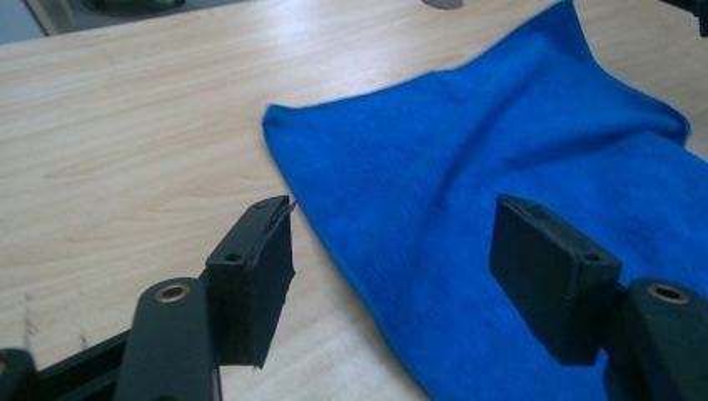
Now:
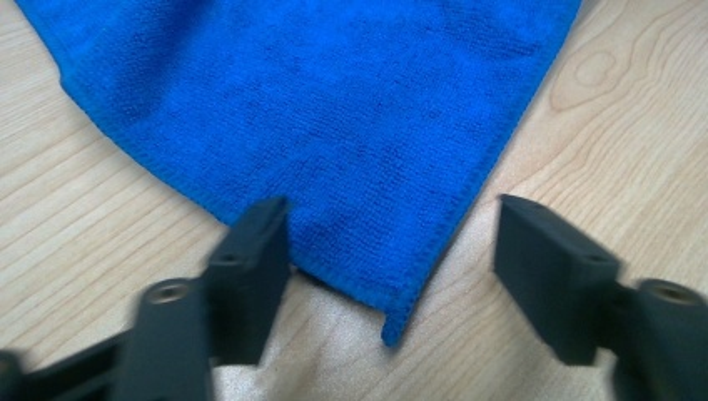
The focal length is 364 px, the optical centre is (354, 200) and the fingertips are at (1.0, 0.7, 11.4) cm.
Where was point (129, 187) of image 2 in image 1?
[388, 389]
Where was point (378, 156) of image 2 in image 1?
out of view
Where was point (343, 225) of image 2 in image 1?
out of view
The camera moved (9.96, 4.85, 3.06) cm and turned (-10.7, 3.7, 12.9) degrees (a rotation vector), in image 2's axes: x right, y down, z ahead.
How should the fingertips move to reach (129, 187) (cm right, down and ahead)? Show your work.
In image 1: (388, 389)
Lens distortion: small
Corrected for the turn = (388, 389) rotated by (10.7, -3.7, -12.9) degrees = (394, 300)
Disparity in x = 394 − 129 = 265 px
Pixels from centre = 394 − 354 = 40 px
Depth = (focal length × move right − pixels from centre × move ahead) / disparity = (364 × 9.96 − 40 × 3.06) / 265 = (3625.44 − 122.4) / 265 = 3503.04 / 265 = 13.2 cm
Right of the camera = (x − centre x) × depth / focal length = (129 − 354) × 13.2 / 364 = -8.2 cm
Down from the camera = (y − centre y) × depth / focal length = (187 − 200) × 13.2 / 364 = -0.5 cm
From the fingertips = (right, down, depth) − fingertips = (-8.2, -0.5, 13.2) − (1.0, 0.7, 11.4) = (-9.2, -1.2, 1.8) cm
Between the fingers? no
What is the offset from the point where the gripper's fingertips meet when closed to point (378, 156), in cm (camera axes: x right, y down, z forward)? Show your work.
In image 1: out of view, so can't triangulate
Depth ≈ 11.2 cm
Right of the camera = (x − centre x) × depth / focal length = (378 − 354) × 11.2 / 364 = 0.7 cm
Down from the camera = (y − centre y) × depth / focal length = (156 − 200) × 11.2 / 364 = -1.4 cm
From the fingertips = (right, down, depth) − fingertips = (0.7, -1.4, 11.2) − (1.0, 0.7, 11.4) = (-0.3, -2.1, -0.2) cm
Between the fingers? no
